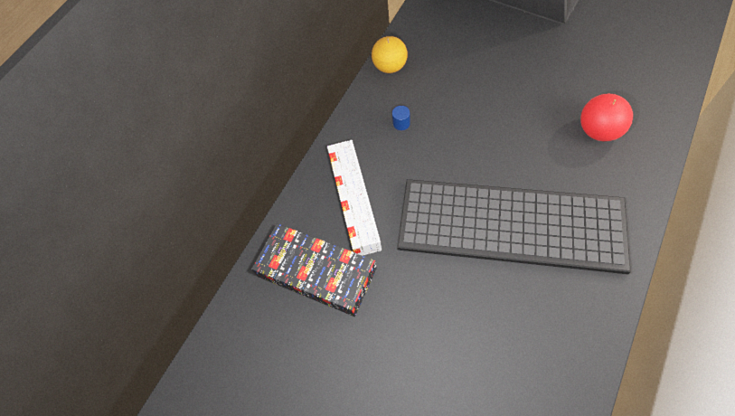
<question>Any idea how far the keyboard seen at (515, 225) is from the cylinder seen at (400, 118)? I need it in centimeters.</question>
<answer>approximately 28.0 centimetres</answer>
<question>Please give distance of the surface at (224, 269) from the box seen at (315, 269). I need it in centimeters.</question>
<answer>approximately 68.3 centimetres</answer>
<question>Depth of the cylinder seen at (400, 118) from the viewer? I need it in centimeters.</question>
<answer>approximately 93.9 centimetres</answer>
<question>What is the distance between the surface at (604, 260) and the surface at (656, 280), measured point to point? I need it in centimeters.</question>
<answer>approximately 60.4 centimetres</answer>
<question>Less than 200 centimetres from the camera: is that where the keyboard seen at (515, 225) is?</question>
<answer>yes</answer>
